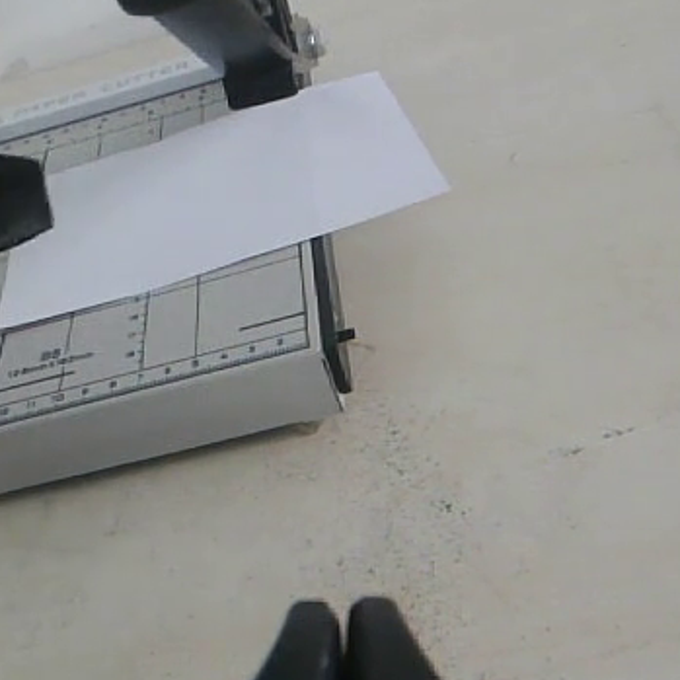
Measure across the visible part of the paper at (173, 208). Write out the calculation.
Physical size ≈ 17.6 cm
Edge pixels: (9, 263), (412, 129)
Size in pixels = √((412 - 9)² + (263 - 129)²) = 425 px
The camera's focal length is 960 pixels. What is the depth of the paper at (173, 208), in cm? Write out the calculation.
Distance from the camera = focal length × physical size / size in pixels = 960 × 17.6 / 425 = 39.8 cm
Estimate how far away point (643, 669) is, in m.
0.26
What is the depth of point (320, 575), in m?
0.30
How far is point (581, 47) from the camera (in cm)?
46.6
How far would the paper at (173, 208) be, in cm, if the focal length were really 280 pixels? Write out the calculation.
Distance from the camera = focal length × physical size / size in pixels = 280 × 17.6 / 425 = 11.6 cm
